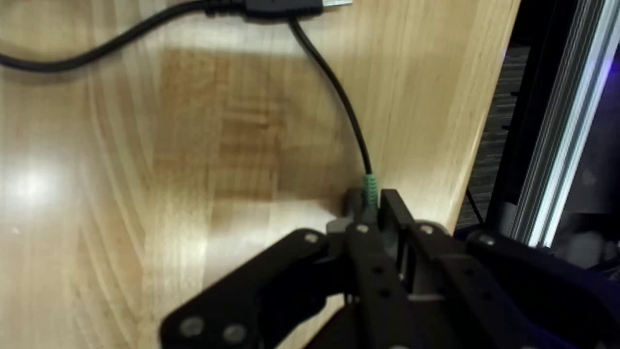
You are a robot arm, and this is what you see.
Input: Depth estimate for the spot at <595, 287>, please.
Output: The distance from the camera to the spot at <595, 287> is 96 millimetres.
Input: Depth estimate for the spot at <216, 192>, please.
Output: The distance from the camera to the spot at <216, 192> is 162 millimetres.
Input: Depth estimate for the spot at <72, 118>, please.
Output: The distance from the camera to the spot at <72, 118> is 141 millimetres.
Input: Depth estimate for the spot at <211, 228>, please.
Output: The distance from the camera to the spot at <211, 228> is 166 millimetres.
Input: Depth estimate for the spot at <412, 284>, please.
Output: The distance from the camera to the spot at <412, 284> is 125 millimetres.
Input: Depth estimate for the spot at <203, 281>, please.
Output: The distance from the camera to the spot at <203, 281> is 172 millimetres.
